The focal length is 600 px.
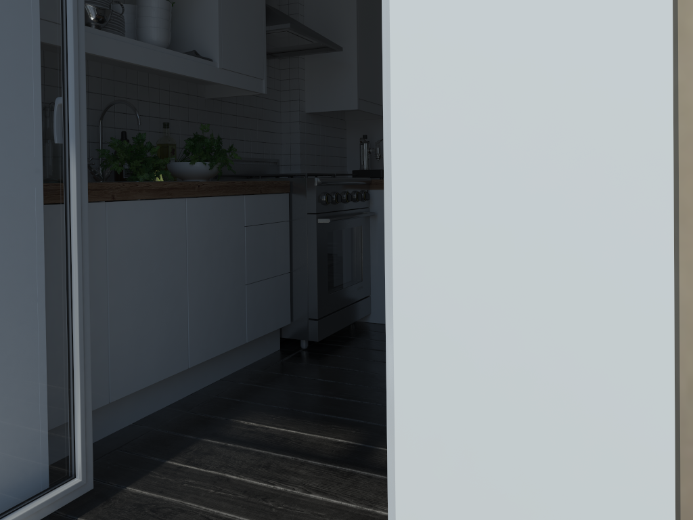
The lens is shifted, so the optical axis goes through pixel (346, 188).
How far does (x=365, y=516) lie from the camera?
155 centimetres

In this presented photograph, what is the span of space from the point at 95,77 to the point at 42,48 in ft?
29.9

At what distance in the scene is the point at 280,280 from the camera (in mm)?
2982

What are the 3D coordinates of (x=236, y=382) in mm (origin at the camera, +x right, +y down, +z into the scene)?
(-480, 844, 2604)

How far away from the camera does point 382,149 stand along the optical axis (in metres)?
4.45

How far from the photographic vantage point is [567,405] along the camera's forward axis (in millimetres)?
399

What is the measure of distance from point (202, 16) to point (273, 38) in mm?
673

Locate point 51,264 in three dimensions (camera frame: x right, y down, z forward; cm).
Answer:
(-507, 130, 1024)

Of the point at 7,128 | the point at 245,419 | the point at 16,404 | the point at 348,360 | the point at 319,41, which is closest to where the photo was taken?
the point at 245,419

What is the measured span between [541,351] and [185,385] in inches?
89.9

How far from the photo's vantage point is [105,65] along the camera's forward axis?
2.63 m

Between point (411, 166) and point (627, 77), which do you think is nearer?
point (627, 77)

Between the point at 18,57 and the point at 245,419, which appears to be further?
the point at 18,57

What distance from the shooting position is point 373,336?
11.0 feet

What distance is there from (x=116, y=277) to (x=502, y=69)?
1.87m

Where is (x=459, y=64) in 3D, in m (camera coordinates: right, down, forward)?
(0.08, -0.09, 0.43)

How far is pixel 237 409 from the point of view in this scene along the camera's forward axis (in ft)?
7.50

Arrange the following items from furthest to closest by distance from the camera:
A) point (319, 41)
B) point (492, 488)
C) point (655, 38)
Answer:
point (319, 41) > point (492, 488) > point (655, 38)

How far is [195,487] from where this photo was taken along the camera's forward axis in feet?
5.60

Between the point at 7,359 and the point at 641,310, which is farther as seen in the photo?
the point at 7,359

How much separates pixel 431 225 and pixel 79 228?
4.50 ft

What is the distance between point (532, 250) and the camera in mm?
406

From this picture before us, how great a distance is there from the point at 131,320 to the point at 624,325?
1.97 m
